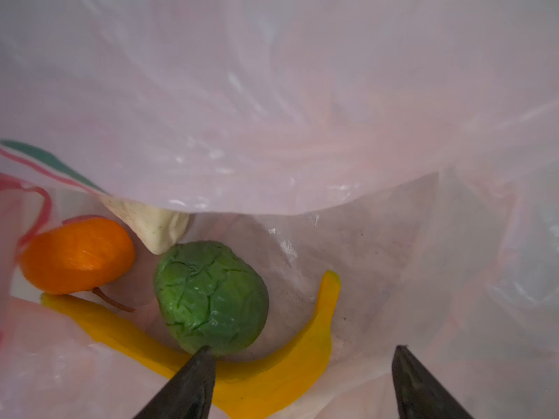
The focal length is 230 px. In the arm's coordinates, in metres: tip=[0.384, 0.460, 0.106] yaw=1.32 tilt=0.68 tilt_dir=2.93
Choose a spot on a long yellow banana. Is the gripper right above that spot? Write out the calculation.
Long yellow banana: at (293, 366)
Spot straight below the gripper: (302, 327)
Gap right in the image ≈ -0.006 m
Gap up in the image ≈ -0.021 m
Image right, in the arm's axes = (cos(yaw), sin(yaw)) = (cos(1.32), sin(1.32)) = (0.248, 0.969)
Image up, in the arm's axes = (-sin(yaw), cos(yaw)) = (-0.969, 0.248)
Move = gap right × image right + gap up × image up = -0.006 × (0.248, 0.969) + (-0.021) × (-0.969, 0.248) = (0.019, -0.011) m
Target = tip + move = (0.384, 0.460) + (0.019, -0.011) = (0.403, 0.449) m
Distance to move = √(0.019² + (-0.011)²) = 0.022 m
Lined up (within 0.02 m)? 0.022 ≥ 0.02, so no
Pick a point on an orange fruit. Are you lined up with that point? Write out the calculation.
Orange fruit: at (78, 256)
Spot straight below the gripper: (302, 327)
Gap right in the image ≈ -0.142 m
Gap up in the image ≈ 0.044 m
Image right, in the arm's axes = (cos(yaw), sin(yaw)) = (cos(1.32), sin(1.32)) = (0.248, 0.969)
Image up, in the arm's axes = (-sin(yaw), cos(yaw)) = (-0.969, 0.248)
Move = gap right × image right + gap up × image up = -0.142 × (0.248, 0.969) + 0.044 × (-0.969, 0.248) = (-0.078, -0.127) m
Target = tip + move = (0.384, 0.460) + (-0.078, -0.127) = (0.306, 0.333) m
Distance to move = √((-0.078)² + (-0.127)²) = 0.149 m
Lined up (within 0.02 m)? 0.149 ≥ 0.02, so no
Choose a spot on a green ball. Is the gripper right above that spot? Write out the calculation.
Green ball: at (212, 297)
Spot straight below the gripper: (302, 327)
Gap right in the image ≈ -0.049 m
Gap up in the image ≈ 0.021 m
Image right, in the arm's axes = (cos(yaw), sin(yaw)) = (cos(1.32), sin(1.32)) = (0.248, 0.969)
Image up, in the arm's axes = (-sin(yaw), cos(yaw)) = (-0.969, 0.248)
Move = gap right × image right + gap up × image up = -0.049 × (0.248, 0.969) + 0.021 × (-0.969, 0.248) = (-0.033, -0.042) m
Target = tip + move = (0.384, 0.460) + (-0.033, -0.042) = (0.351, 0.418) m
Distance to move = √((-0.033)² + (-0.042)²) = 0.053 m
Lined up (within 0.02 m)? 0.053 ≥ 0.02, so no
